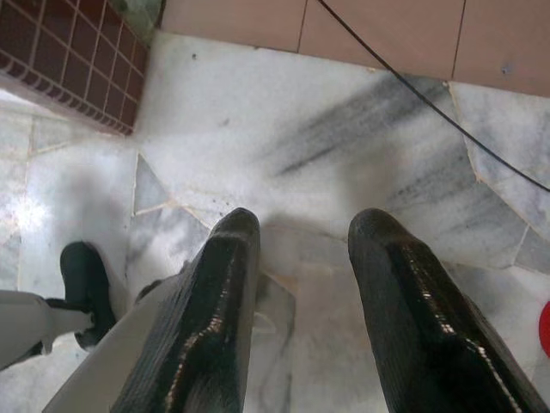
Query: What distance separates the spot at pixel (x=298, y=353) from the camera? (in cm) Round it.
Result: 63
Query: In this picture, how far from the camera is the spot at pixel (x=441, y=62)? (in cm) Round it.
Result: 67
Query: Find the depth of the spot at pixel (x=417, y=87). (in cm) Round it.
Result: 65
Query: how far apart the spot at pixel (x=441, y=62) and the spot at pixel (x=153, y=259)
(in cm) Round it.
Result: 66
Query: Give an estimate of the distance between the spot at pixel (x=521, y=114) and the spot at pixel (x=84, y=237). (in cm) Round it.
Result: 85
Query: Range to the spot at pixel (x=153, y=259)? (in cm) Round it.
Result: 64
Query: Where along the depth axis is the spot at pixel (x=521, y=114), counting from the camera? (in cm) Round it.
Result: 65
